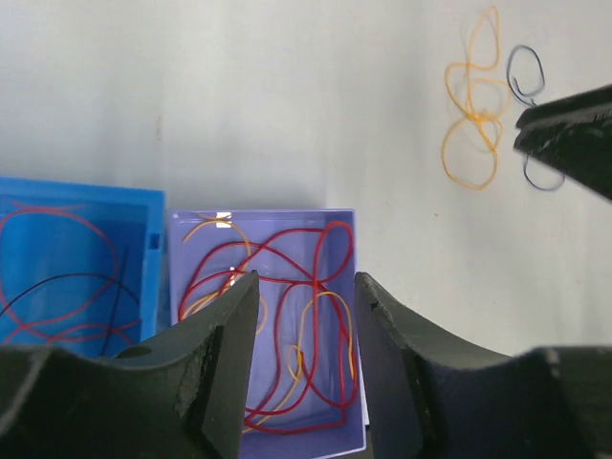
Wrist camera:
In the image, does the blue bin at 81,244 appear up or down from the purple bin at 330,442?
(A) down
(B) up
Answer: B
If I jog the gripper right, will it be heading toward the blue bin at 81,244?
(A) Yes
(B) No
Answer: B
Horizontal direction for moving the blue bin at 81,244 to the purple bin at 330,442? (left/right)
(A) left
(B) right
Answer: B
